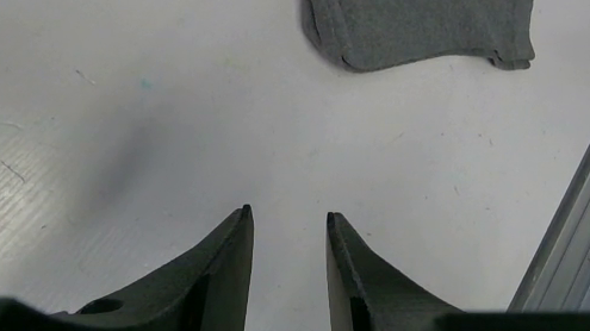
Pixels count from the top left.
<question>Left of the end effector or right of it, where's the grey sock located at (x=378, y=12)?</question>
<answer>The grey sock located at (x=378, y=12) is positioned to the gripper's right.</answer>
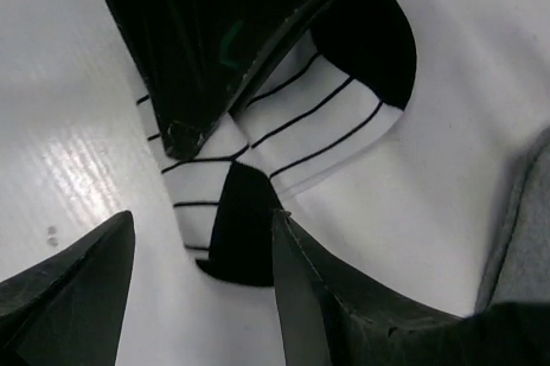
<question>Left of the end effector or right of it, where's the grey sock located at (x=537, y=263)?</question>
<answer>The grey sock located at (x=537, y=263) is positioned to the gripper's right.</answer>
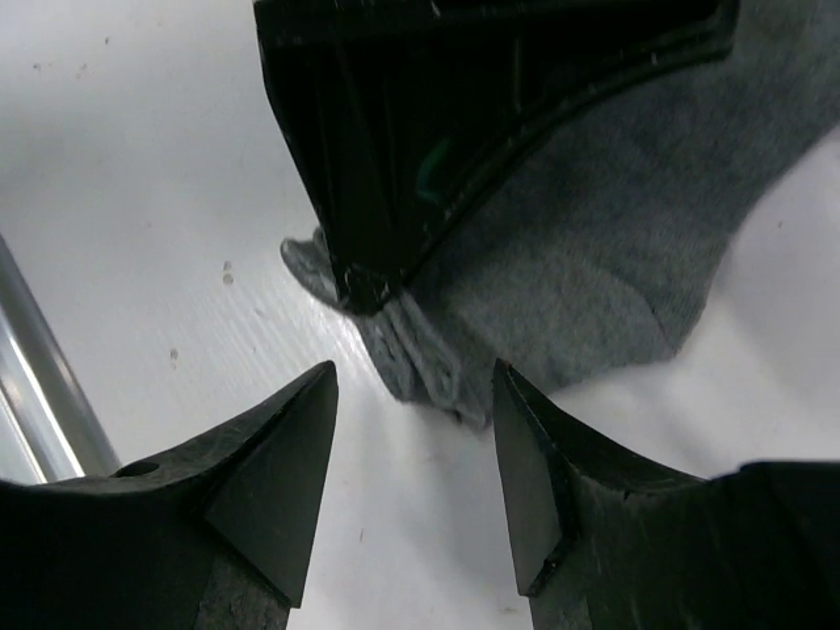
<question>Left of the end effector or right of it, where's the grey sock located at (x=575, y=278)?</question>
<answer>The grey sock located at (x=575, y=278) is positioned to the gripper's right.</answer>
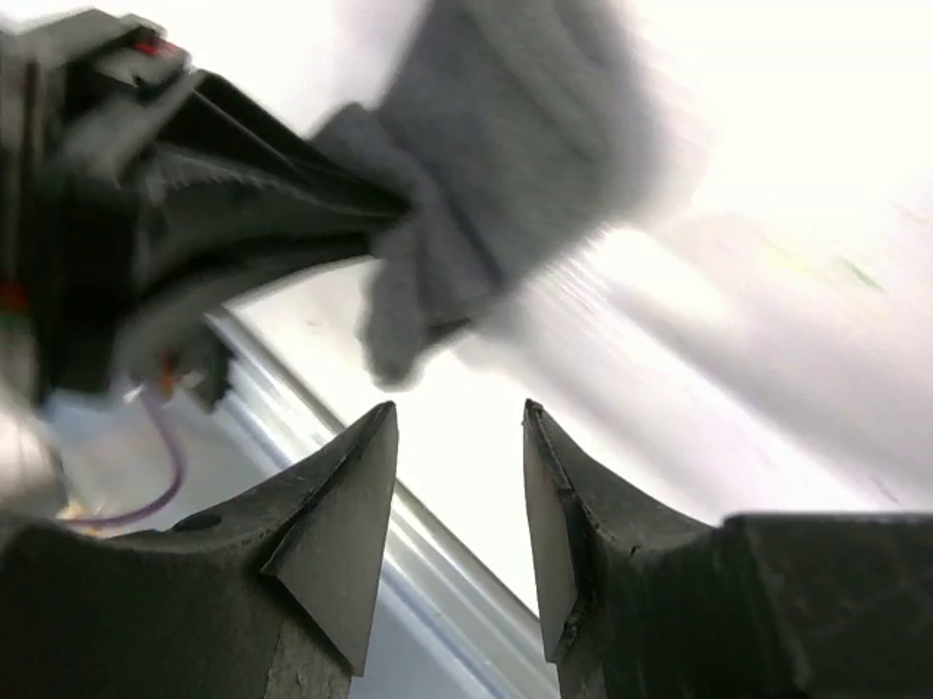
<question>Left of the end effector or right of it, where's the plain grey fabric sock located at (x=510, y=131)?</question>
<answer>The plain grey fabric sock located at (x=510, y=131) is positioned to the gripper's right.</answer>
